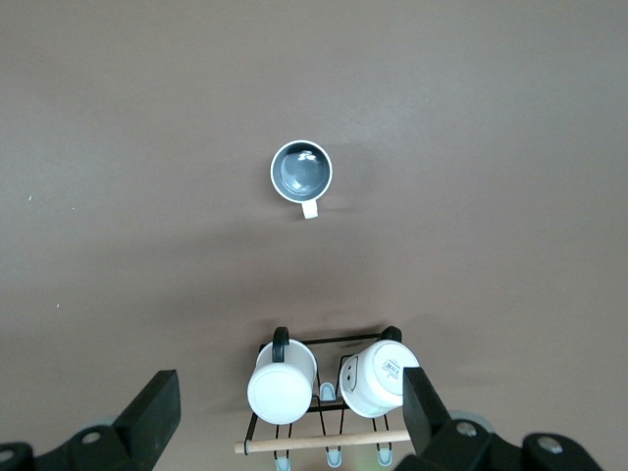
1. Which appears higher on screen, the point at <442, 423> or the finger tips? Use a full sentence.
In the 2D image, the finger tips appear higher than the point at <442, 423>.
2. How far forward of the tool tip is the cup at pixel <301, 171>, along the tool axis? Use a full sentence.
Along the gripper's pointing direction, the cup at pixel <301, 171> lies ahead of the fingertips by 16.9 inches.
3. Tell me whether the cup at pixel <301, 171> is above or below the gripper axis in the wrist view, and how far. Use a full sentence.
For the arm to point straight at the cup at pixel <301, 171>, its up/down shift in the gripper's own frame is 4.4 inches up.
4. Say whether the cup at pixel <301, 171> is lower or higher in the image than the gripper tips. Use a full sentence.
The cup at pixel <301, 171> is higher in the image.
